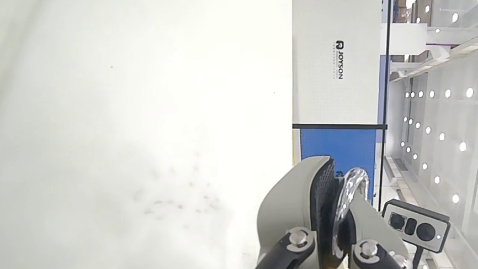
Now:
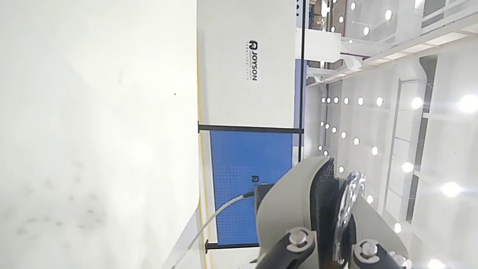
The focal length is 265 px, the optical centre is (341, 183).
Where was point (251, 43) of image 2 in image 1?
[337, 43]
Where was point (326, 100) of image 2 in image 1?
[410, 94]
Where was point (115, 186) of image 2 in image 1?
[225, 176]
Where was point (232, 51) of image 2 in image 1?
[320, 52]
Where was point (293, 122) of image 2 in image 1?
[377, 118]
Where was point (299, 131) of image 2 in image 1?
[383, 127]
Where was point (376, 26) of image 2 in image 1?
[466, 11]
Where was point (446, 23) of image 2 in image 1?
out of view
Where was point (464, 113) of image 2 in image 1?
out of view
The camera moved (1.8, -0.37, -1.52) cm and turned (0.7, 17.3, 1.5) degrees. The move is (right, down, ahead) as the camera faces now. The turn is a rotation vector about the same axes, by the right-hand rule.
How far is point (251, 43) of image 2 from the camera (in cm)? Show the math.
Match in image 1: (337, 43)
Lens distortion: small
With the camera's turn undone = (337, 43) rotated by (-0.7, -17.3, -1.5) degrees = (250, 41)
Shift in y = 41 - 43 = -2 px, too small to triangulate
Estimated depth ≈ 259.3 cm
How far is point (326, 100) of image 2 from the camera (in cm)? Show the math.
Match in image 1: (410, 94)
Lens distortion: small
With the camera's turn undone = (410, 94) rotated by (-0.7, -17.3, -1.5) degrees = (326, 100)
Shift in x = 326 - 326 = 0 px, too small to triangulate
Estimated depth ≈ 730.0 cm
